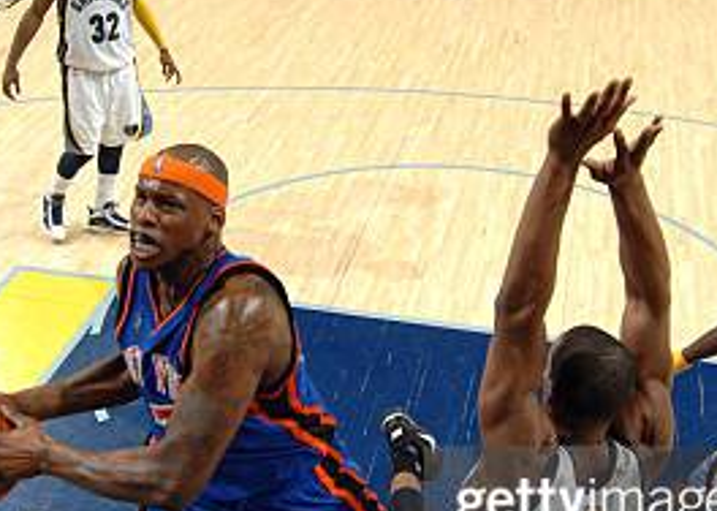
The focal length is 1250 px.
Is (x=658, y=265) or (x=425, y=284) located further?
(x=425, y=284)

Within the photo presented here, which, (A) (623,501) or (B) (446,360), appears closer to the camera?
(A) (623,501)

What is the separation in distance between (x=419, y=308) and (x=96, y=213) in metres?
1.93

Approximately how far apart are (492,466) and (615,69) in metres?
7.34

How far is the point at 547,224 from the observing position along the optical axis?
2.64 meters

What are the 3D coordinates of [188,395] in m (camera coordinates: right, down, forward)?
(-0.39, 0.32, 2.81)

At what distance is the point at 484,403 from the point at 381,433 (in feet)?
8.25

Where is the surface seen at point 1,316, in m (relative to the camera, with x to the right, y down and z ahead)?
(-1.72, 0.29, 5.93)

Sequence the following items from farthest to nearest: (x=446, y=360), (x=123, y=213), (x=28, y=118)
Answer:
1. (x=28, y=118)
2. (x=123, y=213)
3. (x=446, y=360)

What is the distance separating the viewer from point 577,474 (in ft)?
8.72

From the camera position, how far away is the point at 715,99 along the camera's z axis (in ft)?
29.7

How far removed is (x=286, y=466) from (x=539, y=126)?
5.55 metres

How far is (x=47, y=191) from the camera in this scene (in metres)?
7.03

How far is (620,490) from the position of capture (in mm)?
2741

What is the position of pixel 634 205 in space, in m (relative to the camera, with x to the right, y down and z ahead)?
(0.63, -0.11, 2.96)

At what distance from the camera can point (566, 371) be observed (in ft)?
8.55

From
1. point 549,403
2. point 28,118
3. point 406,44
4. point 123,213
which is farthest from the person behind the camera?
point 406,44

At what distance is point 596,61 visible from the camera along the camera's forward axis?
9.70m

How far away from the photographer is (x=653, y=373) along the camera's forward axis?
307 cm

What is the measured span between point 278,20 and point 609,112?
8.03 meters

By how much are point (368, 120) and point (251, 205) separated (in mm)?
1568

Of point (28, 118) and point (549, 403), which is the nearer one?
point (549, 403)

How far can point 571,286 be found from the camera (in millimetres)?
6405
